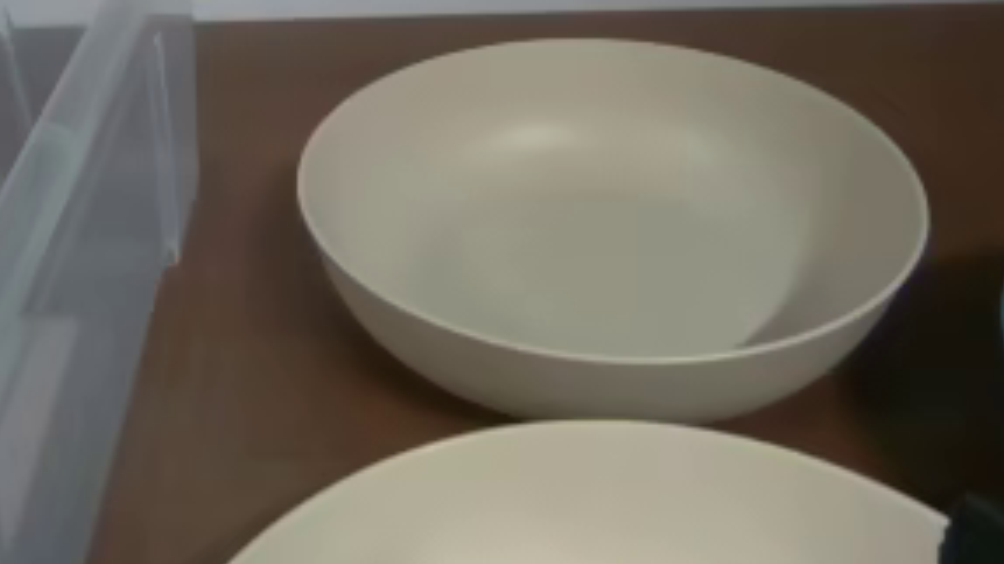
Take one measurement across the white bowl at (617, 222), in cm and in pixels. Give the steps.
Physical span ≈ 18.9 cm
Edge pixels: (309, 231), (925, 231)
Span in pixels = 925 − 309 = 616 px
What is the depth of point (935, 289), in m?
0.393
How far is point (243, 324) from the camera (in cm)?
39.9
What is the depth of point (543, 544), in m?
0.278
